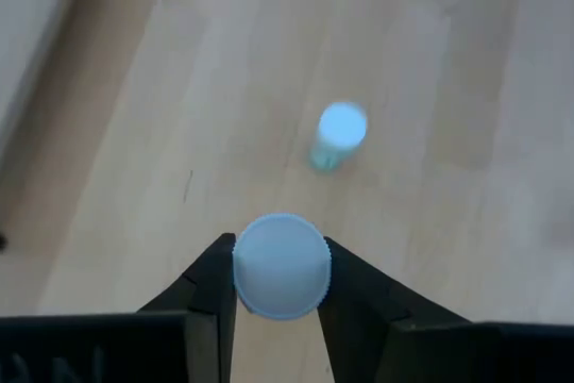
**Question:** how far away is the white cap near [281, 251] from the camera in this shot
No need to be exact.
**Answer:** roughly 0.09 meters

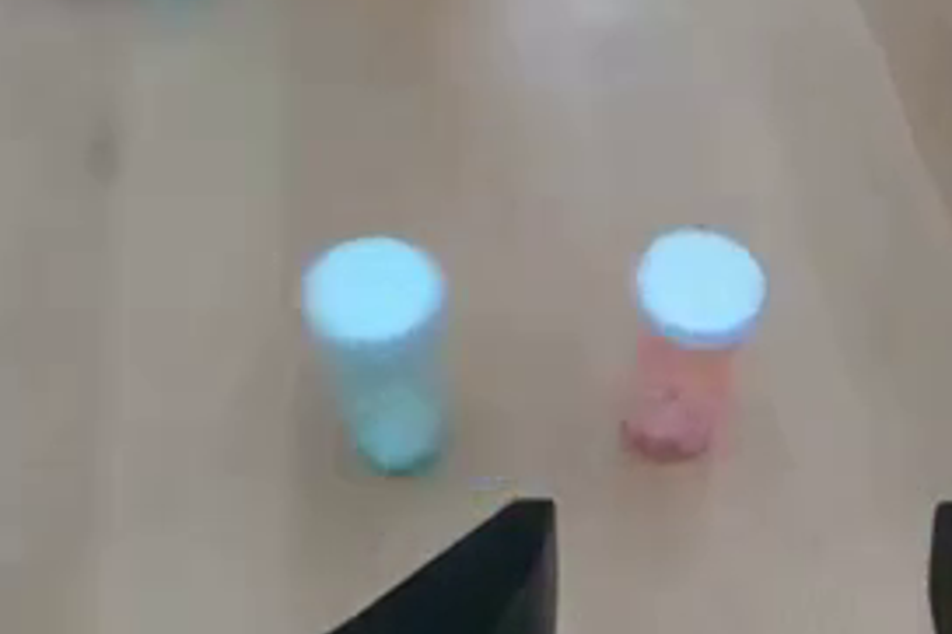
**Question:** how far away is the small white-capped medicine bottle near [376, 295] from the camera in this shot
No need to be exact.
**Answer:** roughly 0.23 meters

